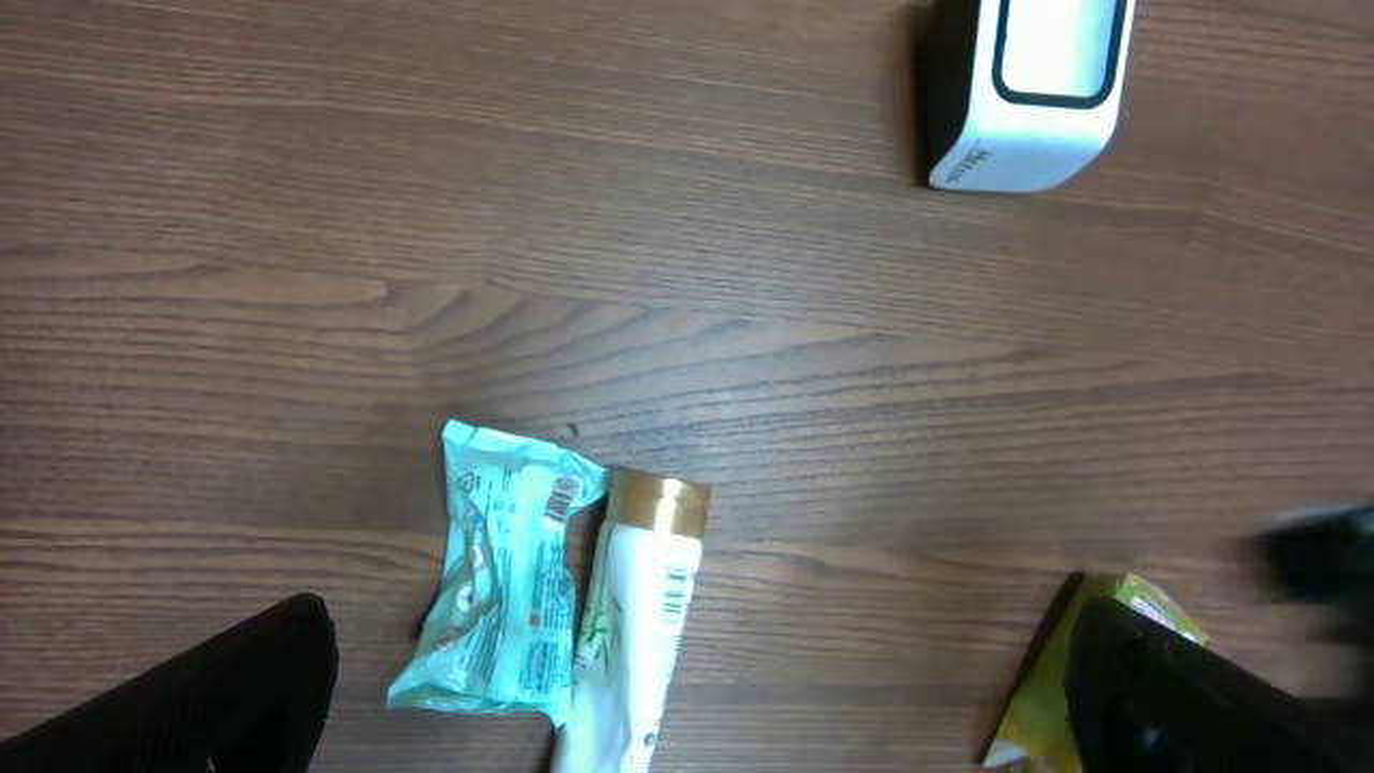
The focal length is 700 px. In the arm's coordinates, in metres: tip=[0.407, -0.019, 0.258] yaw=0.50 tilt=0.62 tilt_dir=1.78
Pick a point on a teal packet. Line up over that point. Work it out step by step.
Teal packet: at (488, 666)
Where the gripper would land: (579, 525)
Error right in the picture ≈ -0.038 m
Error up in the picture ≈ -0.060 m
Picture right, in the arm's axes = (cos(yaw), sin(yaw)) = (cos(0.50), sin(0.50)) = (0.878, 0.479)
Picture up, in the arm's axes = (-sin(yaw), cos(yaw)) = (-0.479, 0.878)
Move = error right · picture right + error up · picture up = -0.038 · (0.878, 0.479) + (-0.060) · (-0.479, 0.878) = (-0.005, -0.071) m
Target = tip + move = (0.407, -0.019) + (-0.005, -0.071) = (0.402, -0.090) m
Length of the move = √((-0.005)² + (-0.071)²) = 0.071 m
Lined up to begin with (within 0.02 m)? 0.071 ≥ 0.02, so no
